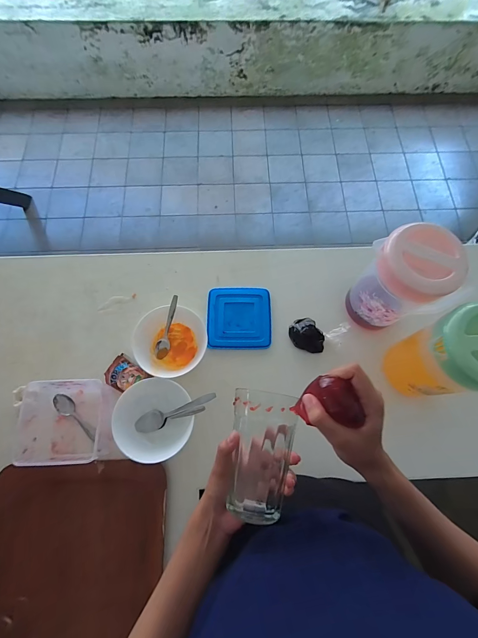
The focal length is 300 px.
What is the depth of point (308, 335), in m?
0.62
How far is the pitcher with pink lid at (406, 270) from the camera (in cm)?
55.6
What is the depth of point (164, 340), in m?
0.62
